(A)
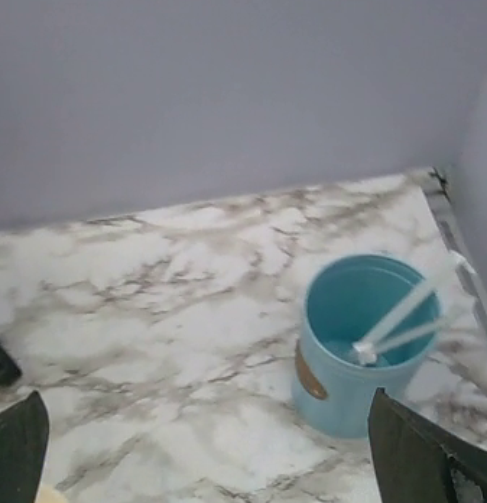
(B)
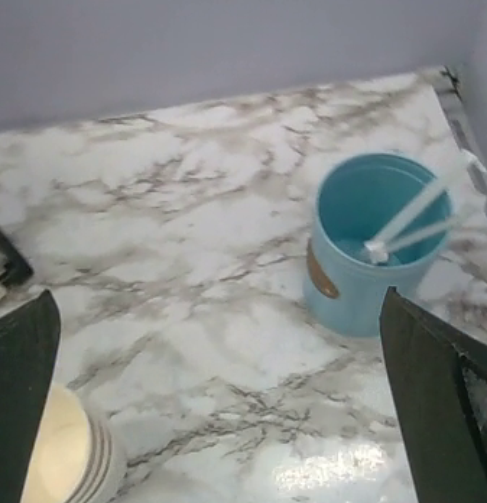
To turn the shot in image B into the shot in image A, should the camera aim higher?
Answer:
Yes
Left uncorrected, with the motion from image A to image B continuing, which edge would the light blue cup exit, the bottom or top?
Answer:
Top
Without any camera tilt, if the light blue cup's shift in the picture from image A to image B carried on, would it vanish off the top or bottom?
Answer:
Top
